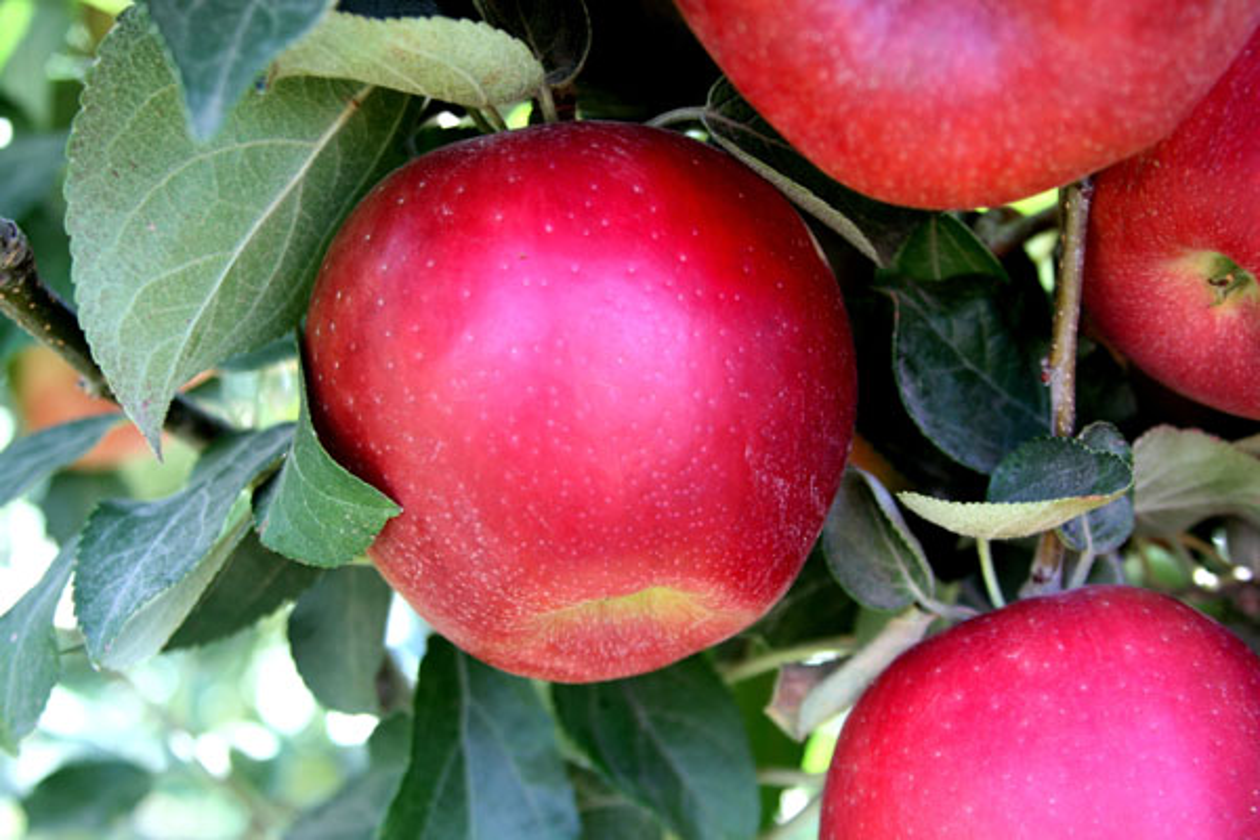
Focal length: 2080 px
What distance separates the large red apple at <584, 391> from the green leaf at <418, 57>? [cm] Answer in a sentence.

As the crow flies, the large red apple at <584, 391> to the green leaf at <418, 57> is 5.6 cm.

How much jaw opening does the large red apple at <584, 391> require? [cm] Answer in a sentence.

To grasp the large red apple at <584, 391>, the gripper must open about 8.1 cm.

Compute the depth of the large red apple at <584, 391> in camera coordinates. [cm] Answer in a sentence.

The large red apple at <584, 391> has a depth from the camera of 30.3 cm.

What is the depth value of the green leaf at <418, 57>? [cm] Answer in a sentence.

The distance from the camera to the green leaf at <418, 57> is 30.9 cm.

